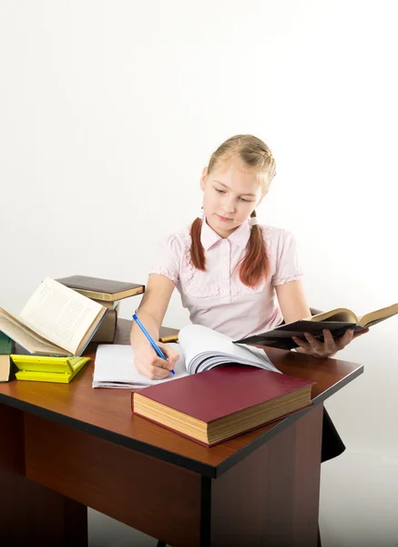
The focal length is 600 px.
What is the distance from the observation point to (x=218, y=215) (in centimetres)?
176

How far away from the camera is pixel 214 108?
131 inches

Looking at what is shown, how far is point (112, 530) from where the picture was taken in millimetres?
1985

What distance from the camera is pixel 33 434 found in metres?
1.51

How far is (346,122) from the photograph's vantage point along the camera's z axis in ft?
10.2

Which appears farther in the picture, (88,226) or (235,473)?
(88,226)

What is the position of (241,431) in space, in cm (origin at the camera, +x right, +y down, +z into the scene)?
(7, 27, 101)

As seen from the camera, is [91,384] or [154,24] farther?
[154,24]

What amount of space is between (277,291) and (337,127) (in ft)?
5.08

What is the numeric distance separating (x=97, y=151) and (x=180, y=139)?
52cm

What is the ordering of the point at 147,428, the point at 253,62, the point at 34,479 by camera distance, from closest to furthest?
the point at 147,428 → the point at 34,479 → the point at 253,62

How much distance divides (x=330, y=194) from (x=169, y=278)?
162cm

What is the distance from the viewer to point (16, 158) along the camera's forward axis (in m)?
3.70

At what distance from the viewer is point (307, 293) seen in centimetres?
321

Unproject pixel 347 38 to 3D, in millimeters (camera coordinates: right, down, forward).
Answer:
(754, -1191, 3043)

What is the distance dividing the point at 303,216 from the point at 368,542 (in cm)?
174

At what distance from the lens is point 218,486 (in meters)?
1.04

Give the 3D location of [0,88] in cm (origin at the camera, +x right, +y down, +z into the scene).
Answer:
(-123, -114, 371)

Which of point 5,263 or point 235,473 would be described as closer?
point 235,473

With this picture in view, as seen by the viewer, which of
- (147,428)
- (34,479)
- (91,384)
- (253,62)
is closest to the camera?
(147,428)

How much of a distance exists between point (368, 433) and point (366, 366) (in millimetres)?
443

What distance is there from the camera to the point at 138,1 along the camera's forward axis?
136 inches

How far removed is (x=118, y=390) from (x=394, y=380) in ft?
6.95
